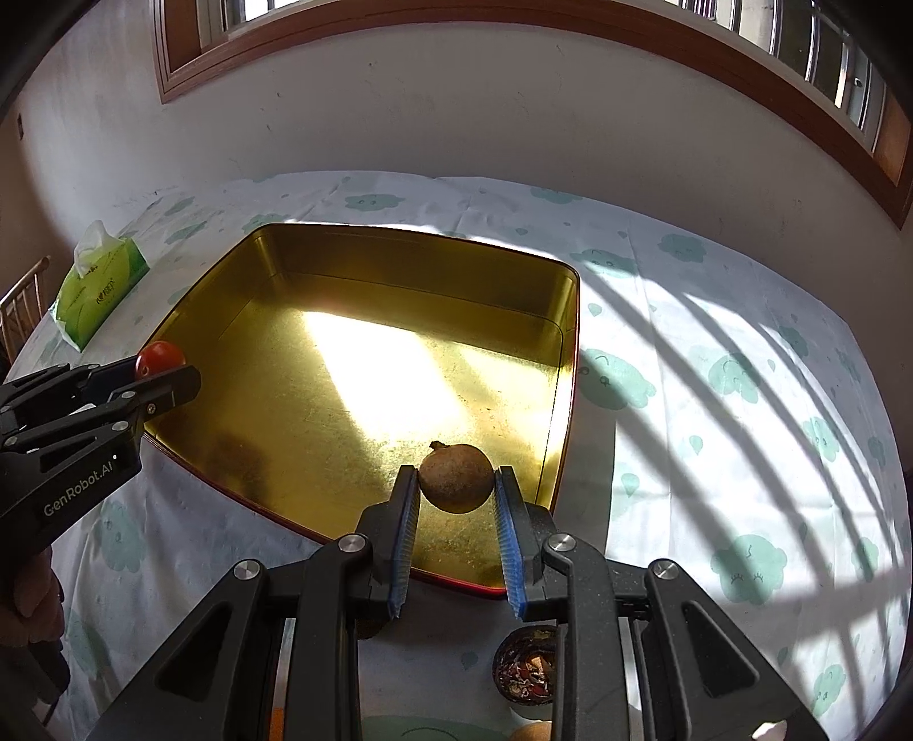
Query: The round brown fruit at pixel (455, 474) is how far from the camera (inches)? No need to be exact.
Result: About 4 in.
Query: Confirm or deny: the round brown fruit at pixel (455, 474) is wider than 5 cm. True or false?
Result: false
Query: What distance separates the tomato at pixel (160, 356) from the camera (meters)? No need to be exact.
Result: Close to 0.13 m.
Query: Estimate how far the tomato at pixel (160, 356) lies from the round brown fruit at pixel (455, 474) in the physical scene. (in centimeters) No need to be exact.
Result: Just about 15 cm.
